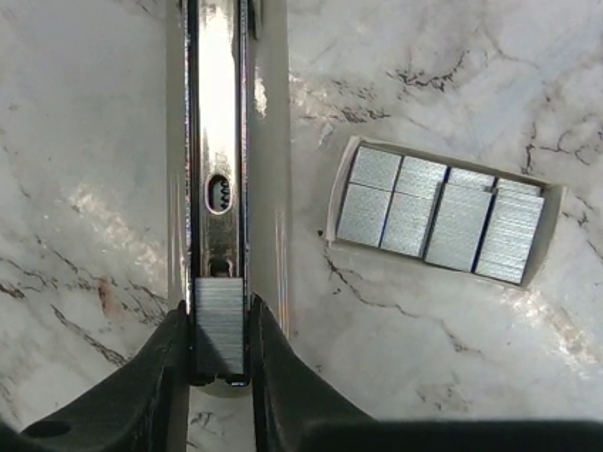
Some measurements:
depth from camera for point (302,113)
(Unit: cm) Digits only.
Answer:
16.4
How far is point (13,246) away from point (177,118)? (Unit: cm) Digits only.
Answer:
6.6
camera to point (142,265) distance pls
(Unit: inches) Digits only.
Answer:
6.6
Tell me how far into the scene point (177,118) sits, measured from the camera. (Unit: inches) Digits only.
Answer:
6.5
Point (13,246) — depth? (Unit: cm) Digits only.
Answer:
16.7
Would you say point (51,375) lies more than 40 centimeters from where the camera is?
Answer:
no
